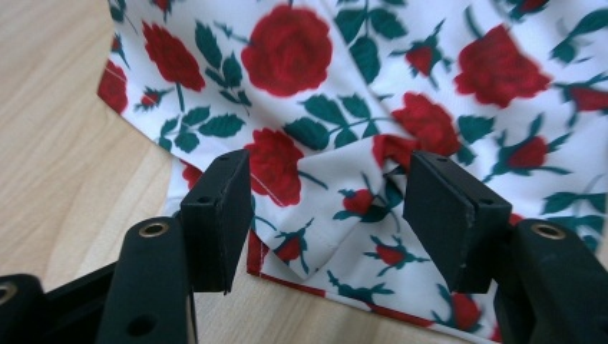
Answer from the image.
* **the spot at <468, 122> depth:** 15cm
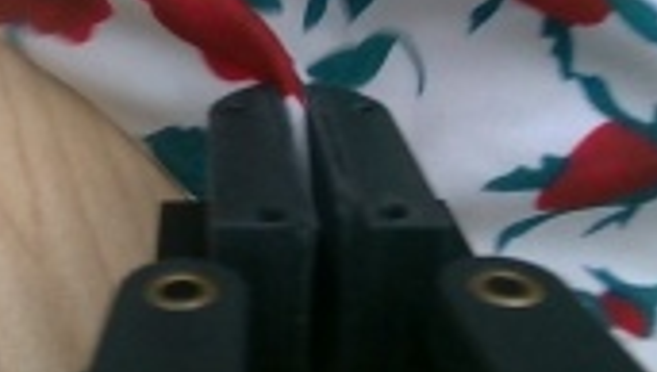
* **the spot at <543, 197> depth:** 11cm
